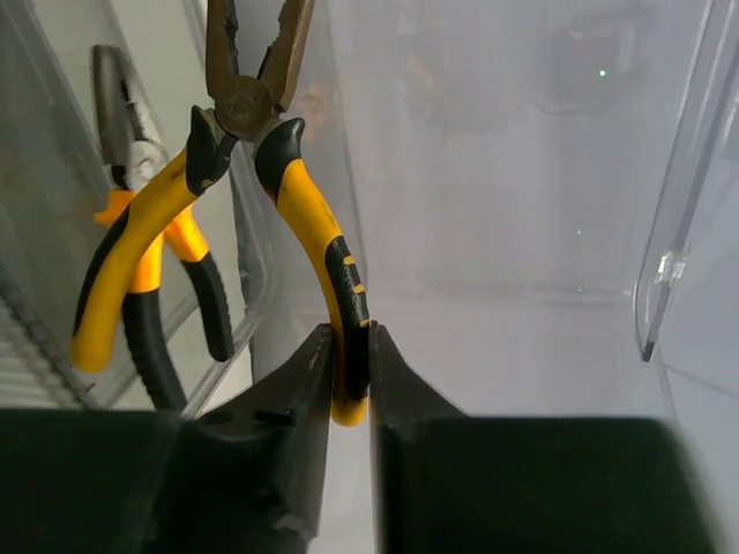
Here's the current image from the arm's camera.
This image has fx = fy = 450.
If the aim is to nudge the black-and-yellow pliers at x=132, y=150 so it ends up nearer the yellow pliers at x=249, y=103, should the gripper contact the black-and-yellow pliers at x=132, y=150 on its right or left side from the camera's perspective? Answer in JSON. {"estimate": "left"}
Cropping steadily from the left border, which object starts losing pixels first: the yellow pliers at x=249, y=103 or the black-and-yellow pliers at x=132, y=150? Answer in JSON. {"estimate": "the black-and-yellow pliers"}
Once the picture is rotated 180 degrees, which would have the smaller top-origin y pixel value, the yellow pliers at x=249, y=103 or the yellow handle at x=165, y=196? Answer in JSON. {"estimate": "the yellow handle"}
